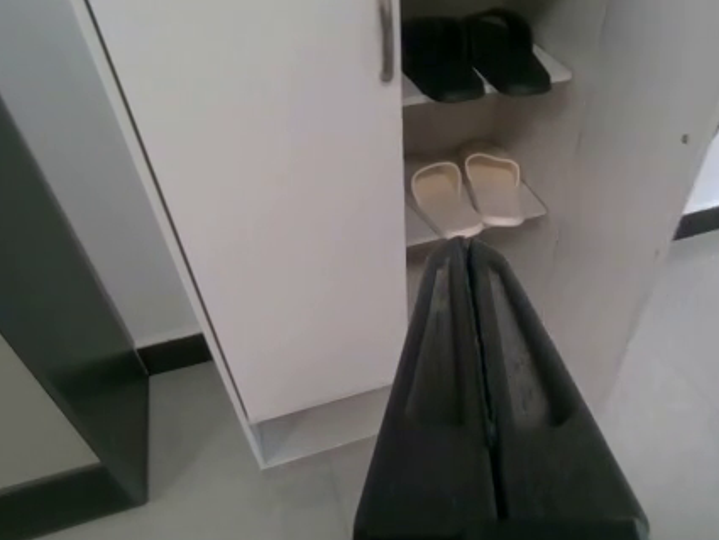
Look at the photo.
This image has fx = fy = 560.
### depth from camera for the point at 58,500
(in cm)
97.8 centimeters

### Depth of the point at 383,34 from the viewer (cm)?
57.9 centimeters

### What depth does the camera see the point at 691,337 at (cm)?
119.9 centimeters

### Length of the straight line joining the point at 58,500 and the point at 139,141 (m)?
0.713 meters

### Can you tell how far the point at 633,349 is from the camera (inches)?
46.8 inches

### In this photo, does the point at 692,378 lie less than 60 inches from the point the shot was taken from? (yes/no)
yes

